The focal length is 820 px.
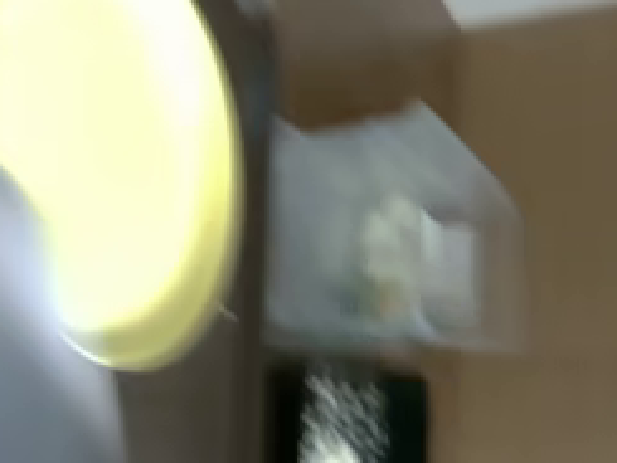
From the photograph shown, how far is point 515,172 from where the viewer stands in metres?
1.03

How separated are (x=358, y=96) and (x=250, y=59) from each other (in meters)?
0.22

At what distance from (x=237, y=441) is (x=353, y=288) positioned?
20.1 centimetres

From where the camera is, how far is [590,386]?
958 mm

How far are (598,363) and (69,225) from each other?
775mm

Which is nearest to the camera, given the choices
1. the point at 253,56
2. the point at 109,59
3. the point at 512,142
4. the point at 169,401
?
the point at 109,59

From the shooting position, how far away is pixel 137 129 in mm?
382

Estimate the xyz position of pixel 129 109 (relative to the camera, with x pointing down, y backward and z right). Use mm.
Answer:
(-56, -376, -83)

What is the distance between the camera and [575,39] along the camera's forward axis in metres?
1.03

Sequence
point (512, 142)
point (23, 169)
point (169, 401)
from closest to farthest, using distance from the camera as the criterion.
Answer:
point (23, 169)
point (169, 401)
point (512, 142)

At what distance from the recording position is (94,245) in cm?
34.6

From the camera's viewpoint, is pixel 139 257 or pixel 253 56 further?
pixel 253 56

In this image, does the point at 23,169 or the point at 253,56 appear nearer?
the point at 23,169

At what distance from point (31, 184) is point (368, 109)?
451 mm

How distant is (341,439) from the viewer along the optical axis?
2.006 ft

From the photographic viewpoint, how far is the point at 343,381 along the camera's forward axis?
0.62 meters

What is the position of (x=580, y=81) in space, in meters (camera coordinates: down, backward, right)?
(-0.178, -1.023, 0.321)

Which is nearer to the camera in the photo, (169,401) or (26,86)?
(26,86)

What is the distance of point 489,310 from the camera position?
2.460ft

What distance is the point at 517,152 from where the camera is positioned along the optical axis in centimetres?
103.3

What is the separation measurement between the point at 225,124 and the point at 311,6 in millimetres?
214

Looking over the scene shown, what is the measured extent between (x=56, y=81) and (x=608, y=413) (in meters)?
0.80

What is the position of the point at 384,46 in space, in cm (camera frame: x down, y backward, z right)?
(-17.0, -77.3, 6.7)
